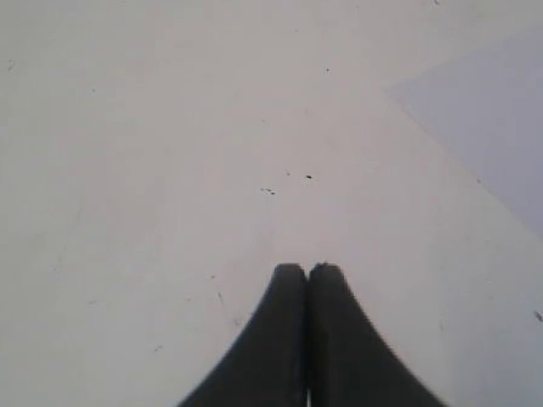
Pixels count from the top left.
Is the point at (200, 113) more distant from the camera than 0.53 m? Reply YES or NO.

NO

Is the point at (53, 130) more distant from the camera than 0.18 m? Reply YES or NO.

YES

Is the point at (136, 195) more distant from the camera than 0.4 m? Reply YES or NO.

NO

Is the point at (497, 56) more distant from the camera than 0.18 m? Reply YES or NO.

YES

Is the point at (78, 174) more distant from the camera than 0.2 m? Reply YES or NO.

YES

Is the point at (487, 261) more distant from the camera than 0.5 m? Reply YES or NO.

NO

